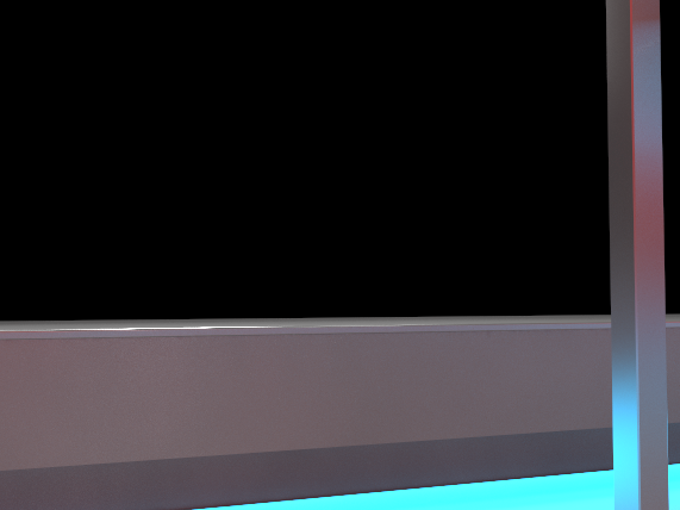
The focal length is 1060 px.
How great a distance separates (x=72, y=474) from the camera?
54.8 inches

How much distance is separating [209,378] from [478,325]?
1.27ft

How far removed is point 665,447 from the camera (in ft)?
2.20

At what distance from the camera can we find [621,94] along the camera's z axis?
68 centimetres

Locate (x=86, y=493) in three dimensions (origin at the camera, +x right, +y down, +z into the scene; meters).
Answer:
(-0.33, 0.31, 1.40)

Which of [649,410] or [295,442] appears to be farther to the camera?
[295,442]

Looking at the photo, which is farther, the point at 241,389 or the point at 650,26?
the point at 241,389

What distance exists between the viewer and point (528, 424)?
1.47 meters

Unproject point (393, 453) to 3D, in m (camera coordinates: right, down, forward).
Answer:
(0.08, 0.30, 1.60)

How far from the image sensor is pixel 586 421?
151cm

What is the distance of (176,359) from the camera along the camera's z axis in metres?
1.25

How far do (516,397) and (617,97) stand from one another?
838 millimetres

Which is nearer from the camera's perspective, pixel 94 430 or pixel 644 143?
pixel 644 143

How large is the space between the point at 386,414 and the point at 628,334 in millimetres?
731

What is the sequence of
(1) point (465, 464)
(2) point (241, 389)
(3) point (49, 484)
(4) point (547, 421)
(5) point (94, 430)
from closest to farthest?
(5) point (94, 430) < (2) point (241, 389) < (3) point (49, 484) < (4) point (547, 421) < (1) point (465, 464)

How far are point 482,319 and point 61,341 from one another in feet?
3.00

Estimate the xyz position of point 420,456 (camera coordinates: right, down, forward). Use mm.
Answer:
(124, 310, 1621)

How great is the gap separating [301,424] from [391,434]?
5.0 inches

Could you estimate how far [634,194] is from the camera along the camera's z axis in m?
0.67

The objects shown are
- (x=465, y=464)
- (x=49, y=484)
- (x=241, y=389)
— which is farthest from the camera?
(x=465, y=464)

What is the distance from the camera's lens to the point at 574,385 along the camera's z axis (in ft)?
4.94

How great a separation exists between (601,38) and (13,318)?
154 cm

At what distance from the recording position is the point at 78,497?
1.39 meters
